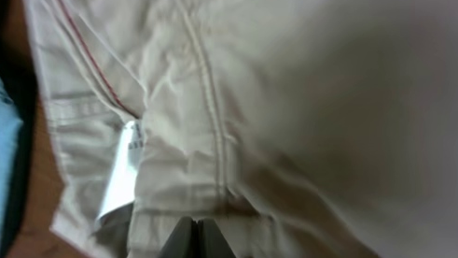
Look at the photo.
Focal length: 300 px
Quick one: fingertip distance to the cloth @ (297, 67)? Answer in a sentence. Answer: The gap between the jaw tips and the cloth @ (297, 67) is about 11.1 centimeters.
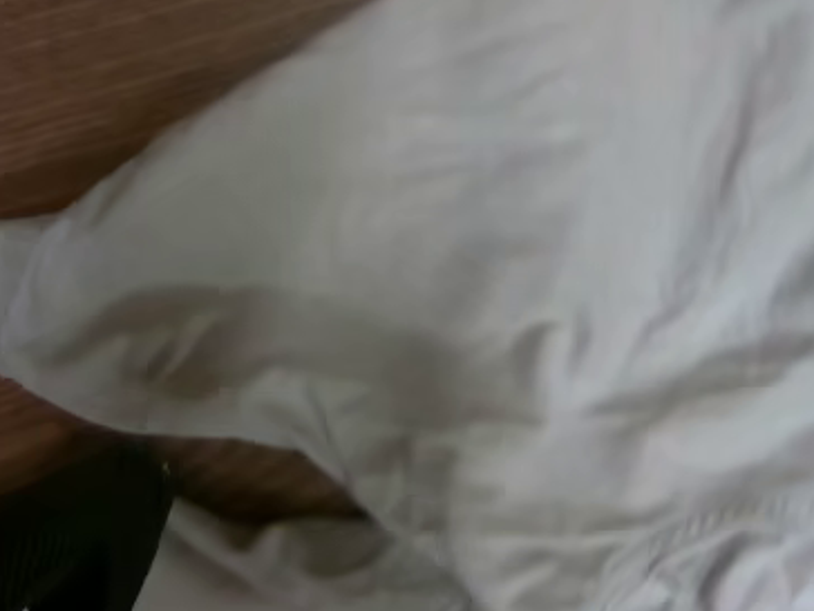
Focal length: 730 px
Quick one: fingertip distance to the cloth @ (716, 204)? Answer in a sentence. Answer: The gap between the jaw tips and the cloth @ (716, 204) is about 23.3 centimeters.
